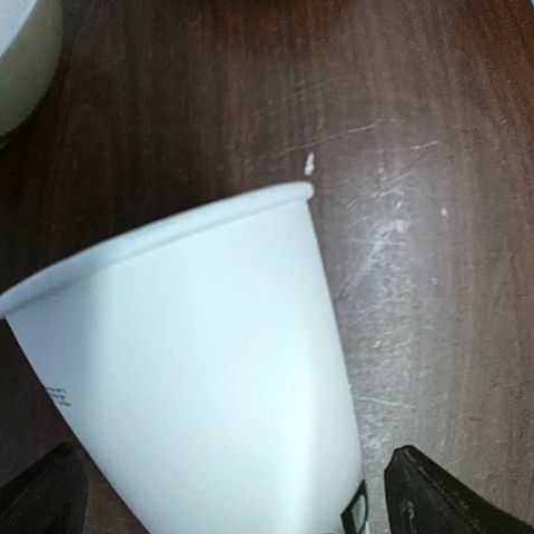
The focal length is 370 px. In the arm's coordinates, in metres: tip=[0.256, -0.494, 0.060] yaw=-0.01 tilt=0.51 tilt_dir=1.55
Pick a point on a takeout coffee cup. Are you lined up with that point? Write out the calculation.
Takeout coffee cup: at (201, 356)
Where the gripper would land: (237, 472)
Gap right in the picture: about -0.007 m
Gap up in the picture: about 0.036 m
Picture right, in the arm's axes = (cos(yaw), sin(yaw)) = (cos(-0.01), sin(-0.01)) = (1.000, -0.010)
Picture up, in the arm's axes = (-sin(yaw), cos(yaw)) = (0.010, 1.000)
Move = gap right * picture right + gap up * picture up = -0.007 * (1.000, -0.010) + 0.036 * (0.010, 1.000) = (-0.007, 0.036) m
Target = tip + move = (0.256, -0.494) + (-0.007, 0.036) = (0.249, -0.458) m
Distance to move = sqrt((-0.007)^2 + 0.036^2) = 0.037 m
Lined up (within 0.02 m)? 0.037 >= 0.02, so no
